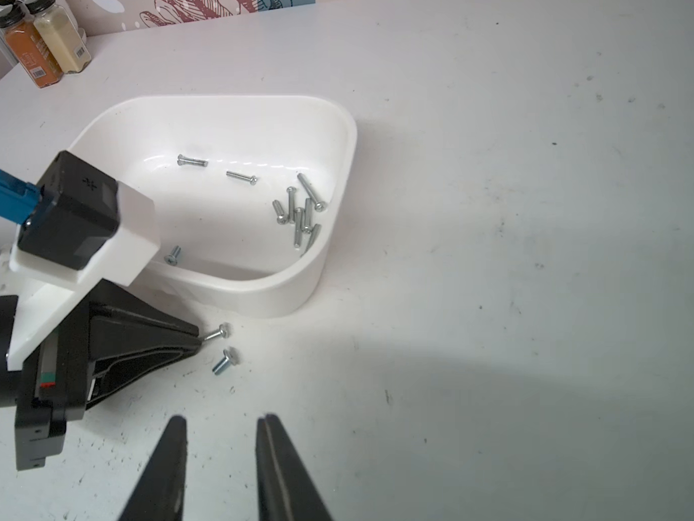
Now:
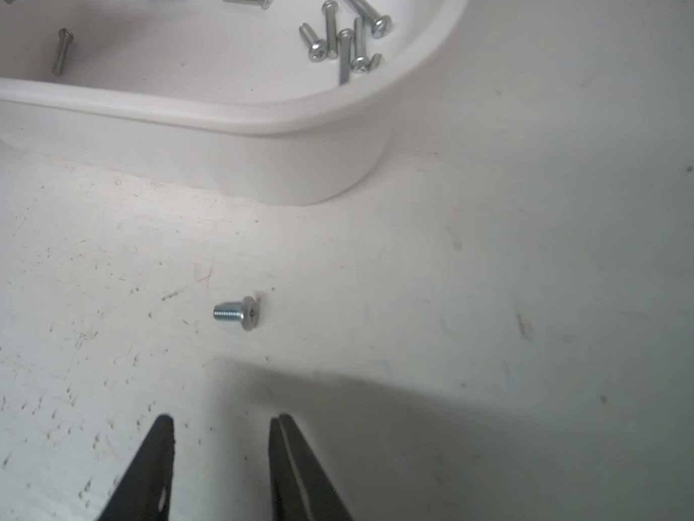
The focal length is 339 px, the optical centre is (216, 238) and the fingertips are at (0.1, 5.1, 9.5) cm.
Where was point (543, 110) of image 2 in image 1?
[409, 265]
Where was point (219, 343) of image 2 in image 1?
[216, 404]
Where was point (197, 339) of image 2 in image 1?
[205, 401]
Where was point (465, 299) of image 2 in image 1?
[358, 380]
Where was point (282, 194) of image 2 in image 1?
[262, 314]
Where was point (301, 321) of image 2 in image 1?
[266, 392]
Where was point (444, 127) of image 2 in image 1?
[354, 272]
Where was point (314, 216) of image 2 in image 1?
[277, 325]
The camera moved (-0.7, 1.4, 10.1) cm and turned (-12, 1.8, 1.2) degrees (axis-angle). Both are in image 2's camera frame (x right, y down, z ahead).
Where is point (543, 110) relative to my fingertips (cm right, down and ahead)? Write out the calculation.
In image 1: (409, 265)
Lens distortion: small
Without the rotation = (409, 265) rotated by (12, -1.8, -1.2) degrees = (396, 190)
Shift in x = 396 - 543 = -147 px
Pixels from centre = 396 - 216 = 180 px
Depth = (focal length * move right - pixels from centre * move ahead) / shift = (339 * (-0.7) - 180 * 10.1) / (-147) = (-237.3 - 1818) / (-147) = -2055.3 / (-147) = 14.0 cm
Right of the camera: about 13.6 cm
Down from the camera: about -4.9 cm
From the fingertips = (right, down, depth) - fingertips = (13.6, -4.9, 14.0) - (0.1, 5.1, 9.5) = (13.5, -10.0, 4.5) cm
Between the fingers? no
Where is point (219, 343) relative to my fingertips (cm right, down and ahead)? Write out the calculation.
In image 1: (216, 404)
Lens distortion: small, but non-square pixels can throw off triangulation
Depth by eye: about 13.3 cm
Right of the camera: about 0.1 cm
Down from the camera: about 3.8 cm
From the fingertips = (right, down, depth) - fingertips = (0.1, 3.8, 13.3) - (0.1, 5.1, 9.5) = (0.0, -1.3, 3.8) cm
Between the fingers? no
